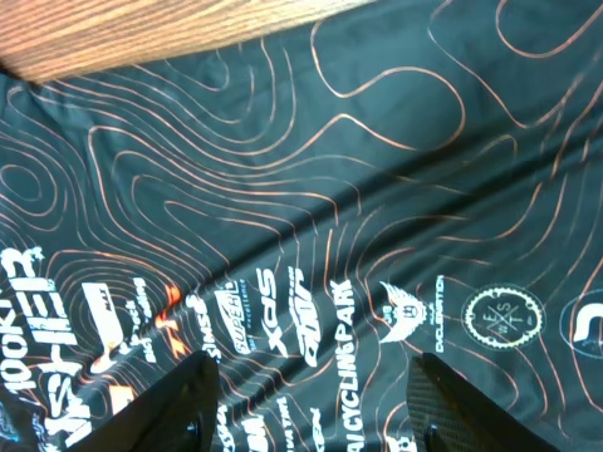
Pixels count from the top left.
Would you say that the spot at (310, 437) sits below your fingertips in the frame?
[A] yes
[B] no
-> A
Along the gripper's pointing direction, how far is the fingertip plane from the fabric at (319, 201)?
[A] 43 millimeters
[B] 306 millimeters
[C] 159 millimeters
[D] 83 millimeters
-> C
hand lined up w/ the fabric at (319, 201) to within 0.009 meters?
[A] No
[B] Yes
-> A
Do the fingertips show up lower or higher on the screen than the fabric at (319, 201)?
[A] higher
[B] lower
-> B
